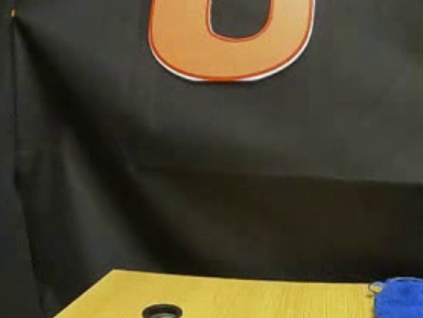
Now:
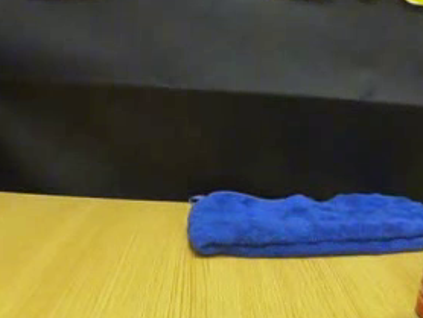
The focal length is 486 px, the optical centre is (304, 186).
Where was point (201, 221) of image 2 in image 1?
[390, 317]
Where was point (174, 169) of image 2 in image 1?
[353, 254]
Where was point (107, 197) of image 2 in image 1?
[285, 278]
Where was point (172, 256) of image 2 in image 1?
out of view
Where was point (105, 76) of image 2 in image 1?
[281, 165]
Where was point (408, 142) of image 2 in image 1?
out of view
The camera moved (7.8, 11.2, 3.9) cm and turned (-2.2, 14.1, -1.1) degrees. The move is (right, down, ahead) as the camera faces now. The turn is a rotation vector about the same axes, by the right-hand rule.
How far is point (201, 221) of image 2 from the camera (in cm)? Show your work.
Same point in image 1: (390, 317)
Lens distortion: too large to triangulate
Depth ≈ 53.3 cm
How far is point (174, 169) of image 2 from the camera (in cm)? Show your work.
Same point in image 1: (353, 254)
Lens distortion: too large to triangulate
Depth ≈ 65.9 cm
